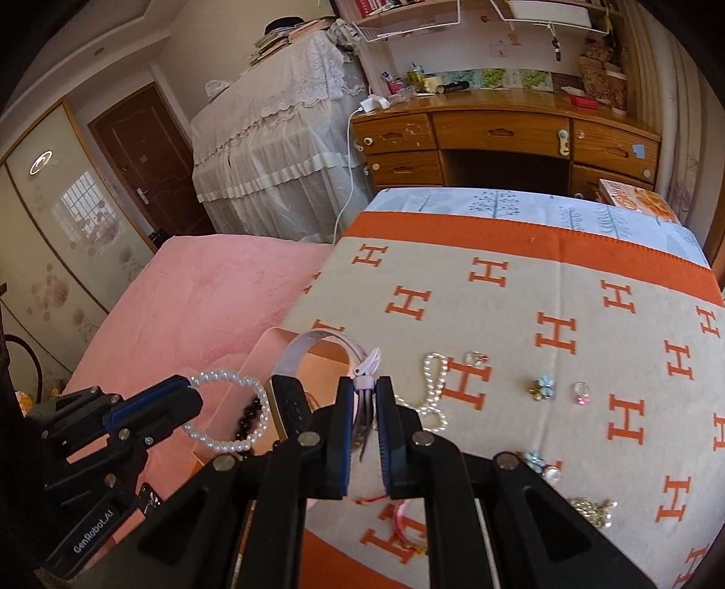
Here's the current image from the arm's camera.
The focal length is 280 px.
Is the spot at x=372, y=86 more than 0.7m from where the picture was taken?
yes

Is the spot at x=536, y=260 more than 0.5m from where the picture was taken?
no

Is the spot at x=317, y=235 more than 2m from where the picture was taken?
no

